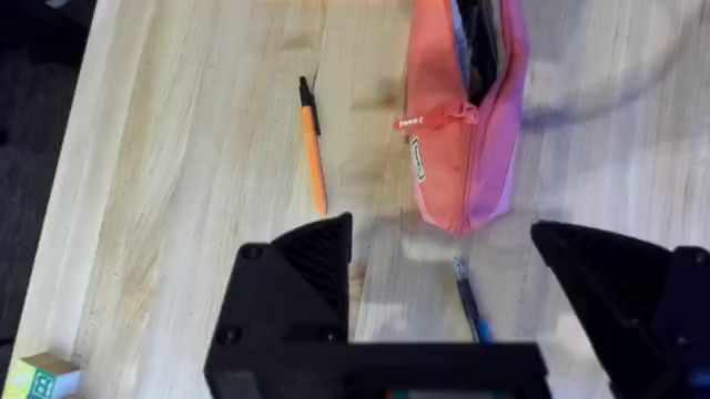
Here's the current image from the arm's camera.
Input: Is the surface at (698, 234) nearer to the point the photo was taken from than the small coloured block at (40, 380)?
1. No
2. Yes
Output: 2.
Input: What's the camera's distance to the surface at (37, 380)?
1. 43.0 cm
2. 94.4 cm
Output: 1.
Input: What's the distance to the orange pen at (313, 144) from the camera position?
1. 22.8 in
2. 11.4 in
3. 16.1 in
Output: 3.
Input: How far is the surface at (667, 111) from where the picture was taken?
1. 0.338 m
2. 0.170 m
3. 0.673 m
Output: 1.
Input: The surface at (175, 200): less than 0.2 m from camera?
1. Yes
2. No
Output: 2.
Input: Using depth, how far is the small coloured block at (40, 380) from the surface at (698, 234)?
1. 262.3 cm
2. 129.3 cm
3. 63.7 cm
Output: 3.
